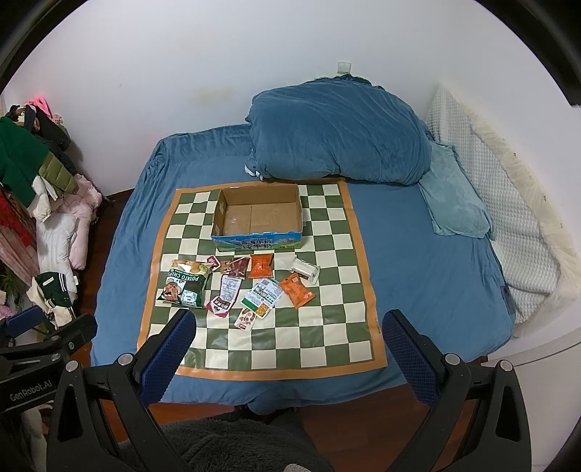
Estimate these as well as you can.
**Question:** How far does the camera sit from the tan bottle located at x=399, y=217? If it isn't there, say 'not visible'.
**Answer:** not visible

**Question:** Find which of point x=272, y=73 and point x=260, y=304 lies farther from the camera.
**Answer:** Point x=272, y=73

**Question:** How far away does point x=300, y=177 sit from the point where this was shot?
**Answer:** 99.1 centimetres

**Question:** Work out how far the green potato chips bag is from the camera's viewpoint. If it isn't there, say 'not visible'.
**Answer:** 72.6 centimetres

